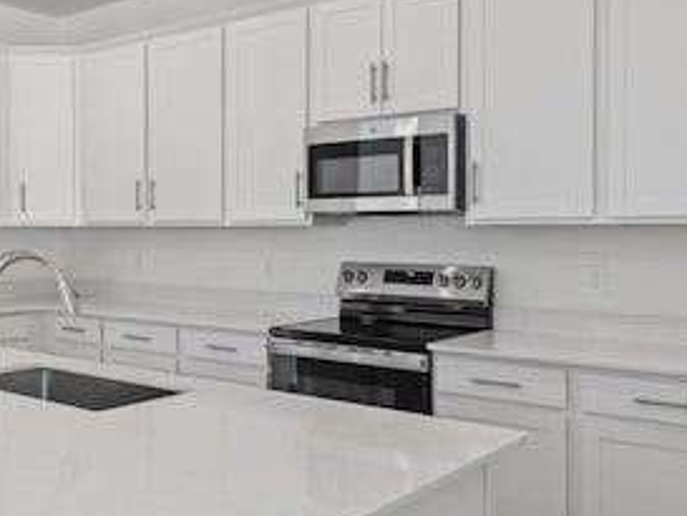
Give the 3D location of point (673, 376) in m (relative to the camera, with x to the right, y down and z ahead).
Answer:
(1.02, 0.37, 2.86)

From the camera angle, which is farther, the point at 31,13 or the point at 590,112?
the point at 31,13

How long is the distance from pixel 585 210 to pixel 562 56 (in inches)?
23.0

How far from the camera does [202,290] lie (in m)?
4.79

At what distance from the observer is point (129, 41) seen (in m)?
4.59

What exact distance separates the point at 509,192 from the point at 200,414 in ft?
6.13

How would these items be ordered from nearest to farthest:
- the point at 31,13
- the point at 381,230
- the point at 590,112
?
1. the point at 590,112
2. the point at 381,230
3. the point at 31,13

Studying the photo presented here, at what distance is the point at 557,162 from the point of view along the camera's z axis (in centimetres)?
335

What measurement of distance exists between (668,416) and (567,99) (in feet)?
3.94

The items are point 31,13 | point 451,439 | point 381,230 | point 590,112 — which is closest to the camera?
point 451,439

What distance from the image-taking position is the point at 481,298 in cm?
377

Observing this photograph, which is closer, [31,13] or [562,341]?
[562,341]

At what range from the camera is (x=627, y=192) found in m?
3.22

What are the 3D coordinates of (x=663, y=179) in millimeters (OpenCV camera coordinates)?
(1096, -277, 3155)

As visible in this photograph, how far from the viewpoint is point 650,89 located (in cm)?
316

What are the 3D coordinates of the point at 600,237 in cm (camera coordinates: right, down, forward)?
(100, -8, 356)

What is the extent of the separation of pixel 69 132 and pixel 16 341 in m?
1.26

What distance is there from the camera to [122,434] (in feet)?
5.84

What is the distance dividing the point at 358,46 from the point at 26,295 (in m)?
2.76

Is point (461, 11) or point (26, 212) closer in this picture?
point (461, 11)

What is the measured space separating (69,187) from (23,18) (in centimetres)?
133

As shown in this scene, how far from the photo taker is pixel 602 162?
3266 millimetres

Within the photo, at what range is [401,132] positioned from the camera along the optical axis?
364 centimetres
